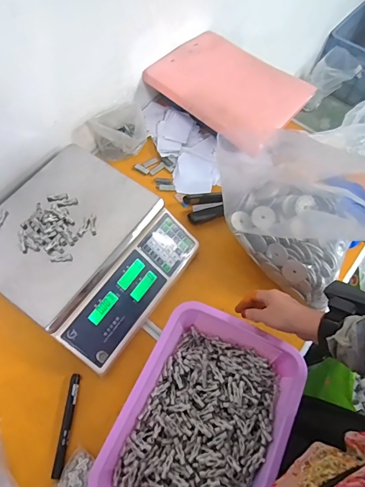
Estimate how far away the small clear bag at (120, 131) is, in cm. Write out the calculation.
Opposite edges: (93, 141), (145, 123)
Actual size parallel to the image plane ≈ 11.6 cm
Size in the image = sqrt((145 - 93)^2 + (141 - 123)^2) = 55 px
Focal length ≈ 350 px
Distance from the camera = focal length * actual size / size in the image = 350 * 11.6 / 55 = 73.8 cm
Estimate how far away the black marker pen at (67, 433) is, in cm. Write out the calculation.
Opposite edges: (77, 373), (56, 480)
Actual size parallel to the image plane ≈ 17.0 cm
Size in the image = sqrt((77 - 56)^2 + (480 - 373)^2) = 109 px
Distance from the camera = focal length * actual size / size in the image = 350 * 17.0 / 109 = 54.6 cm
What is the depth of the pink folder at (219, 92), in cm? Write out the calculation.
Opposite edges: (174, 49), (286, 124)
Actual size parallel to the image plane ≈ 30.3 cm
Size in the image = sqrt((286 - 174)^2 + (124 - 49)^2) = 135 px
Distance from the camera = focal length * actual size / size in the image = 350 * 30.3 / 135 = 78.6 cm
